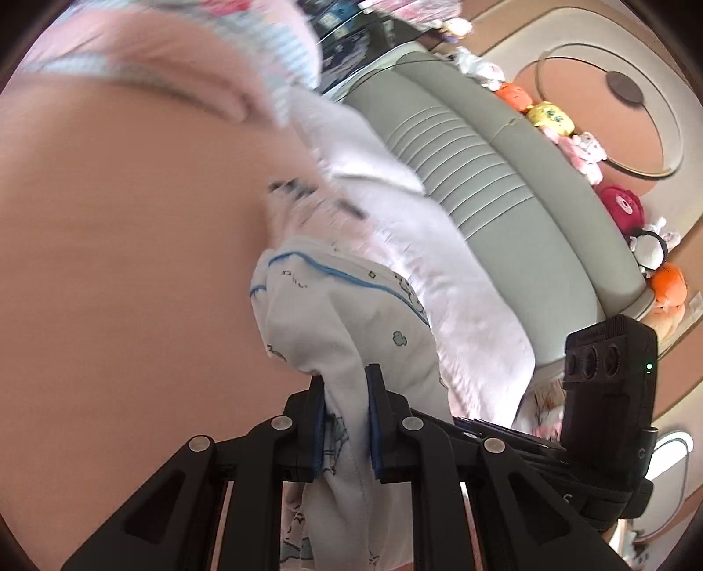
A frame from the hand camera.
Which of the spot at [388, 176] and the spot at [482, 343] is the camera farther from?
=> spot at [388, 176]
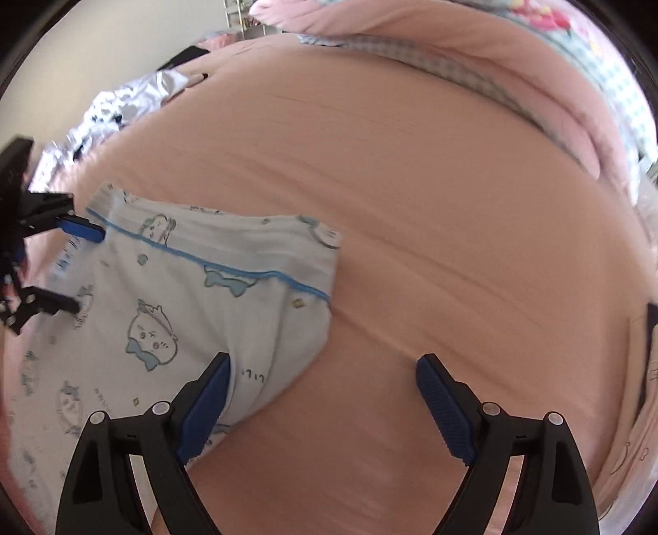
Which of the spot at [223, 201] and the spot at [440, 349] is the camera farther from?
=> spot at [223, 201]
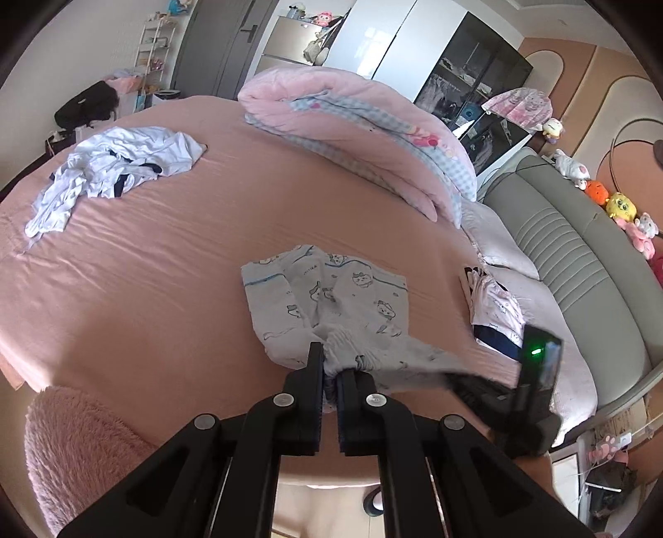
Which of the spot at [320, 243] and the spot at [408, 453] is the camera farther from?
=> spot at [320, 243]
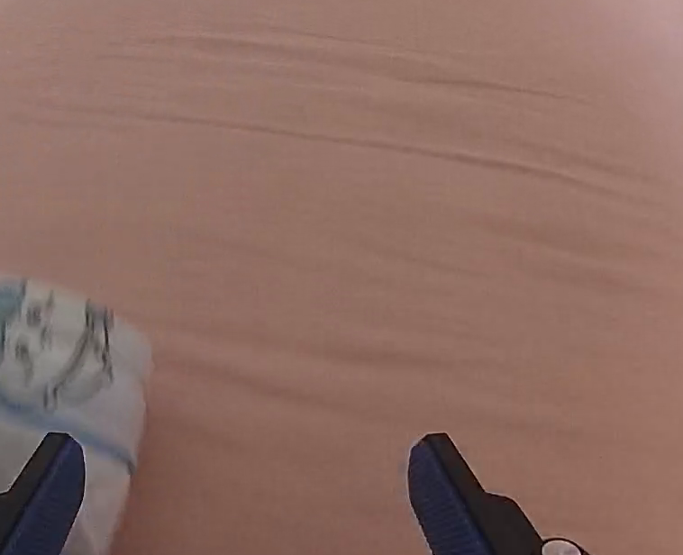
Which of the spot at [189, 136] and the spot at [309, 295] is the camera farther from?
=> spot at [189, 136]
